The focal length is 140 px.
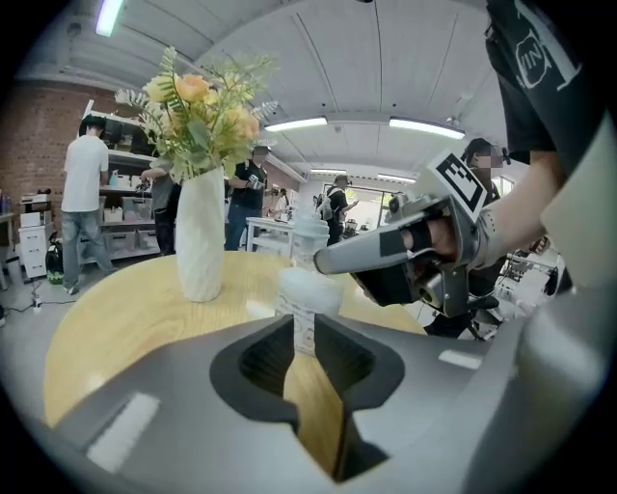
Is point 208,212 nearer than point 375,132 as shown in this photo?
Yes

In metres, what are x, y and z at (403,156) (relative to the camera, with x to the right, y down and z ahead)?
(2.620, -2.321, 3.061)

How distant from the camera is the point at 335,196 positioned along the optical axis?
211.1 centimetres

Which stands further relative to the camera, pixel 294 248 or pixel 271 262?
pixel 271 262

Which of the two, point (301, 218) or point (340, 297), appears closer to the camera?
point (340, 297)

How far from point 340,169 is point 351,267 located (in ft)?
17.72

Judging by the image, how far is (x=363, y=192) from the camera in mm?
5394

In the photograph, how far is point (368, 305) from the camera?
0.888ft

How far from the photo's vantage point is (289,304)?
5.50 inches

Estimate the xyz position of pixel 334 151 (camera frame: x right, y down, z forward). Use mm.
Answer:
(875, -2736, 3828)

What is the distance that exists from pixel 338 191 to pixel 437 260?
7.237 feet

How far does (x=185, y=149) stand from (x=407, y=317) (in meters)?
0.42

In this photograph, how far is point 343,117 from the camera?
2.05 m

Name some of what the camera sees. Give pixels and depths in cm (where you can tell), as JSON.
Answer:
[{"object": "white vase", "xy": [202, 241], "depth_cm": 17.3}, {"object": "background people", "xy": [87, 208]}, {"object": "cotton swab container", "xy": [304, 334], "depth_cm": 13.4}]

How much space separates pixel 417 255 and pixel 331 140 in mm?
4115

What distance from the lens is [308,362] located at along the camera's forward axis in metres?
0.13

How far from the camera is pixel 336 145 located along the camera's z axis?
3.39 m

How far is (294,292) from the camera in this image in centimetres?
13.6
